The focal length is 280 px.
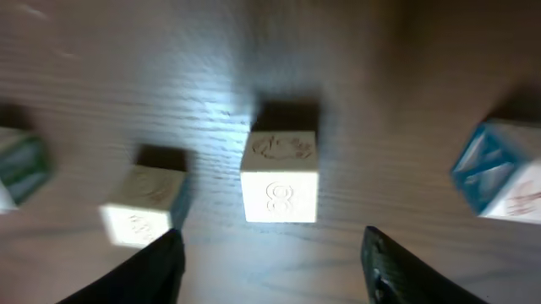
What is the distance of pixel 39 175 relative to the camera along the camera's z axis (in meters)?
0.143

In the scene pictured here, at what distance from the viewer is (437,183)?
138mm

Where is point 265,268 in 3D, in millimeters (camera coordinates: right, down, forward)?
(-2, 82, 189)

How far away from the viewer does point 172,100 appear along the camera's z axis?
12.1 centimetres

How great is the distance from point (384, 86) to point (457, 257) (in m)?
0.132

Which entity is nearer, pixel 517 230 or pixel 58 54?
pixel 58 54

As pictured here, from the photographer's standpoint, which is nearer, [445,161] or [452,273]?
[445,161]

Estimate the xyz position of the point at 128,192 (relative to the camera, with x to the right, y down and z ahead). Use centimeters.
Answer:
(-6.6, 2.0, 12.9)

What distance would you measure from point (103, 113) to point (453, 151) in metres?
0.164

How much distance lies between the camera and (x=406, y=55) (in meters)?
0.104

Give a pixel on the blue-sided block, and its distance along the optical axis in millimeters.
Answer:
[499, 172], 105 millimeters

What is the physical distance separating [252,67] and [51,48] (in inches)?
3.25

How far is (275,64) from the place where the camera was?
0.358 feet

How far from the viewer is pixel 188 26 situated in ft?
0.339

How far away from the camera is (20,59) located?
0.376 feet

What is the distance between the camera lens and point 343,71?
0.358 ft

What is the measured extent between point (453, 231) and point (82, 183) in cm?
21.4

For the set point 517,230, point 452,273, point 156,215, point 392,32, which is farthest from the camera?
point 452,273
